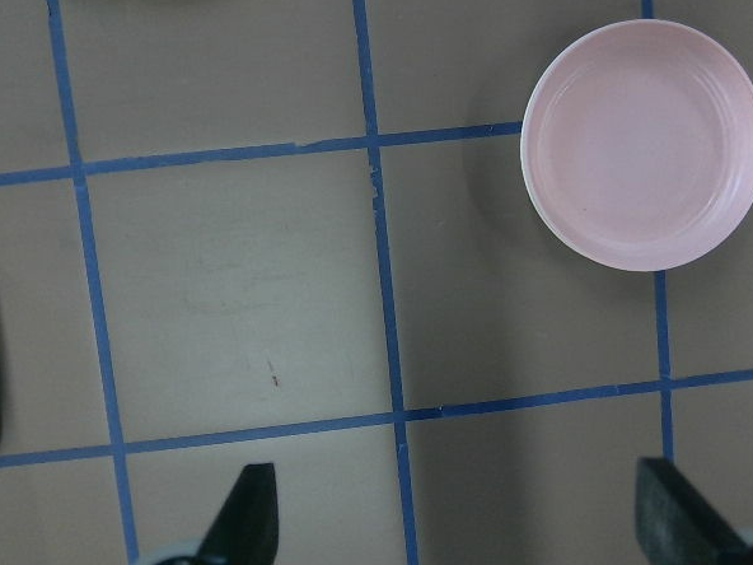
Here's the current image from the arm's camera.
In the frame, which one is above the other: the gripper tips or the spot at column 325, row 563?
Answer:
The gripper tips
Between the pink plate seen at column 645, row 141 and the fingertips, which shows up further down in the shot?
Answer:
The fingertips
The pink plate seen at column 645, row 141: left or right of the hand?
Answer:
Right
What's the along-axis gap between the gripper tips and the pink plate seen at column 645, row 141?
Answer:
Approx. 36.2 centimeters
